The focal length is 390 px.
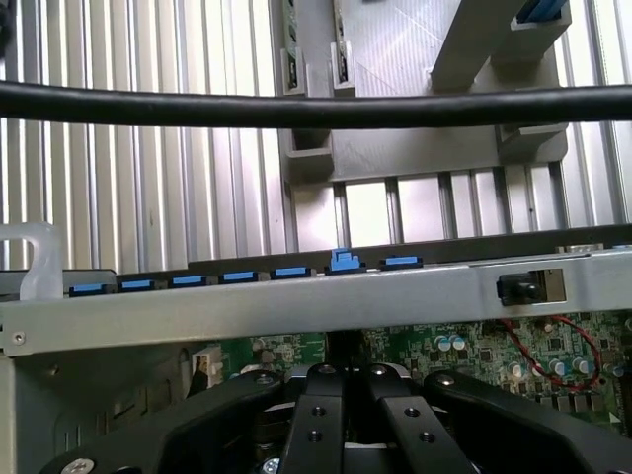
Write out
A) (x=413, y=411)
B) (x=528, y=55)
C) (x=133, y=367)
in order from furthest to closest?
(x=528, y=55)
(x=133, y=367)
(x=413, y=411)

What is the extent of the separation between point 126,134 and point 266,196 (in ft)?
0.420

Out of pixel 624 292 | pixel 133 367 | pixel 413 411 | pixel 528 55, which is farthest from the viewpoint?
pixel 528 55

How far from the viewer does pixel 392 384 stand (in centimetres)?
10.8

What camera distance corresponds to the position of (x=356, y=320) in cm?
11.9

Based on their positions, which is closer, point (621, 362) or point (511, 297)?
point (511, 297)

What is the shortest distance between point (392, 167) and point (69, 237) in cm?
26.3

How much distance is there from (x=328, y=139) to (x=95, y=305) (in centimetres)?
19.7

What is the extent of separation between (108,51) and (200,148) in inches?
4.65

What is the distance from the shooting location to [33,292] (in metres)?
0.154

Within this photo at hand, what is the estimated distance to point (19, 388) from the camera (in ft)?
0.437

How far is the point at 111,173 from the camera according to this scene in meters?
0.314

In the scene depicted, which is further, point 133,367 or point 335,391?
point 133,367

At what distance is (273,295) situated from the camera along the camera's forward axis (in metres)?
0.121

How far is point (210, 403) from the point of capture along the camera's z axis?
9.5cm

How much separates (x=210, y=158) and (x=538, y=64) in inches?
10.11

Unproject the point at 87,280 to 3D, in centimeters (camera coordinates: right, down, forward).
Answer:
(-15.6, 2.7, 26.3)

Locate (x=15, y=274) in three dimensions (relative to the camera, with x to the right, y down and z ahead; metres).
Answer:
(-0.161, 0.017, 0.206)

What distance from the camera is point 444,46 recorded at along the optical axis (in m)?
0.246

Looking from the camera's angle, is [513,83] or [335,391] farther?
[513,83]

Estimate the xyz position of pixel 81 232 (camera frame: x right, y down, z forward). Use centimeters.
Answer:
(-18.9, -0.7, 31.2)

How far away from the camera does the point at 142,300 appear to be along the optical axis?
125mm

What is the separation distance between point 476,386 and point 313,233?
199mm
